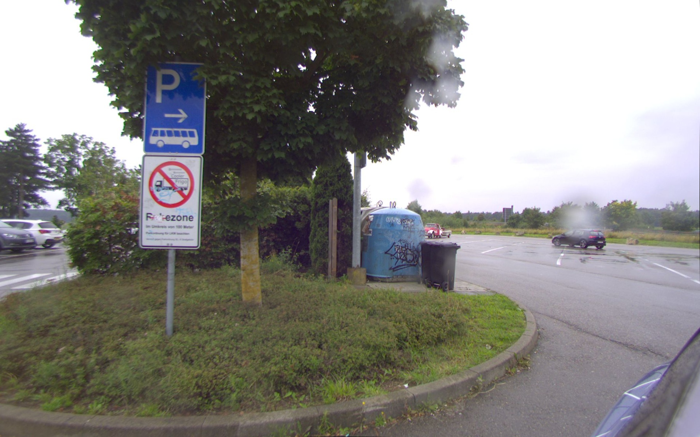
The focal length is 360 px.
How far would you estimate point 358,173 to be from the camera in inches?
315

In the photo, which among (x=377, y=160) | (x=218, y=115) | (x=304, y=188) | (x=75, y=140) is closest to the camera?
(x=75, y=140)

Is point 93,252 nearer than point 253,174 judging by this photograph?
Yes

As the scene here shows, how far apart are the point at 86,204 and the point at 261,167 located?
2.17 metres

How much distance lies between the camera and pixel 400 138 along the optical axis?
4.77 m

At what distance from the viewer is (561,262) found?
14.2m

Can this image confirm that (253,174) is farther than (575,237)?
No

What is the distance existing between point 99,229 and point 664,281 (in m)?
12.6

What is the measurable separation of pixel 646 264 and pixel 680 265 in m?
1.49

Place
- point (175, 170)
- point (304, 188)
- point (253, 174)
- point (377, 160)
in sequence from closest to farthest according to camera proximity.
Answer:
point (175, 170), point (253, 174), point (377, 160), point (304, 188)

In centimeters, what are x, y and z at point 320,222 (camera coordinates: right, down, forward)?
(-57, 18, 830)

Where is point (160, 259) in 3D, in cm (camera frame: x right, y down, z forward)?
(-378, 90, 740)

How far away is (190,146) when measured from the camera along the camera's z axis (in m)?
3.60

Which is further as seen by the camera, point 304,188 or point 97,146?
point 304,188

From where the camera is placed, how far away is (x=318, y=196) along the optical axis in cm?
836

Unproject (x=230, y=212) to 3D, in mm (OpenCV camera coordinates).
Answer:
(-1236, -20, 3911)

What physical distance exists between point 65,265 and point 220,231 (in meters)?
3.82

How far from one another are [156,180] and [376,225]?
531 cm

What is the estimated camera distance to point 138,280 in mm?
6068

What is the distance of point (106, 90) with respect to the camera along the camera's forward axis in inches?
128

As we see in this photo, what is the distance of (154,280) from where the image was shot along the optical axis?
20.9 ft

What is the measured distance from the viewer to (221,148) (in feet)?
12.9

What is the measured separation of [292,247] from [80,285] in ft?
16.8
